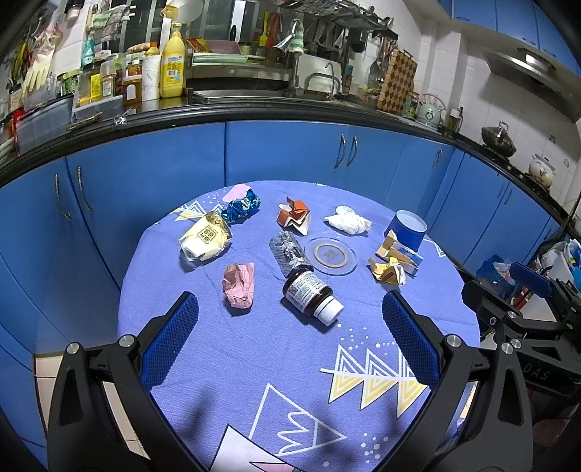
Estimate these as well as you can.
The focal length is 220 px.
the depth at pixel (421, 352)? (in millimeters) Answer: Roughly 67 millimeters
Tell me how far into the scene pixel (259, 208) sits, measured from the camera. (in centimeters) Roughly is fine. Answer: Roughly 43 centimeters
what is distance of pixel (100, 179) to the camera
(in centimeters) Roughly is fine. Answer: Roughly 33 centimeters
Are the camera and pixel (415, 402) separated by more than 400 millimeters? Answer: No
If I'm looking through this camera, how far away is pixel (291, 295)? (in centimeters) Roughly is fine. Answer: Roughly 25 centimeters
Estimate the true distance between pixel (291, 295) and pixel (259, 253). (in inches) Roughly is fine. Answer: Roughly 4 inches
